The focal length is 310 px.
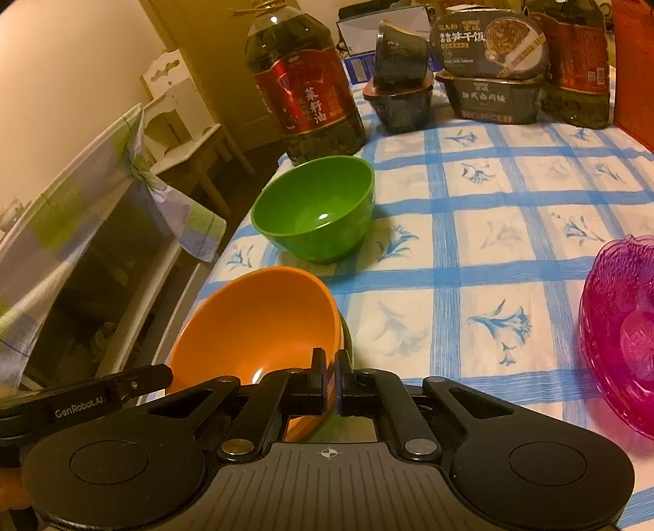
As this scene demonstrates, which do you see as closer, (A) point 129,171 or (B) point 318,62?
(B) point 318,62

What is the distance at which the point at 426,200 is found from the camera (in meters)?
0.384

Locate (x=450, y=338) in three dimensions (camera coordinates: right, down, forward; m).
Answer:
(0.108, 0.063, 0.252)

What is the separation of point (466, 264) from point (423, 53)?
0.370 m

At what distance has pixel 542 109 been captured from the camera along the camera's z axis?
0.449 metres

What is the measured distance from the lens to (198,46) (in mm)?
1485

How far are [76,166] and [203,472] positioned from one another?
2.408 feet

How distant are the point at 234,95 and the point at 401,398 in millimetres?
2156

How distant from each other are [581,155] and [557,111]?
145 millimetres

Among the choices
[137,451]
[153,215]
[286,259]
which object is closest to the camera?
[137,451]

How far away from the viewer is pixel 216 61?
5.160 ft

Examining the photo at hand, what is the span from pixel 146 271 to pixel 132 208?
20.8 cm

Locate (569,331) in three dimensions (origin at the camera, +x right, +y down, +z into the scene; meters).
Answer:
(0.212, 0.054, 0.207)

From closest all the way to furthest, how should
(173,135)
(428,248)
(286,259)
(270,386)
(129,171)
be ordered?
1. (270,386)
2. (428,248)
3. (286,259)
4. (129,171)
5. (173,135)

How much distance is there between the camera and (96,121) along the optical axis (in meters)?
1.141

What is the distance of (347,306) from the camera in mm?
317

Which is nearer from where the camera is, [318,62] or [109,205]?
[318,62]

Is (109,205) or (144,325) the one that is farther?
(144,325)

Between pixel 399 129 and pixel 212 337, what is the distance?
18.92 inches

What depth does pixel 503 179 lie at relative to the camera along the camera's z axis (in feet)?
1.177

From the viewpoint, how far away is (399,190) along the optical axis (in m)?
0.416

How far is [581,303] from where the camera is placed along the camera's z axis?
0.181 metres

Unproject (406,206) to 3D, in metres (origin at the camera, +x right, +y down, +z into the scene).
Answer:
(0.102, -0.076, 0.387)
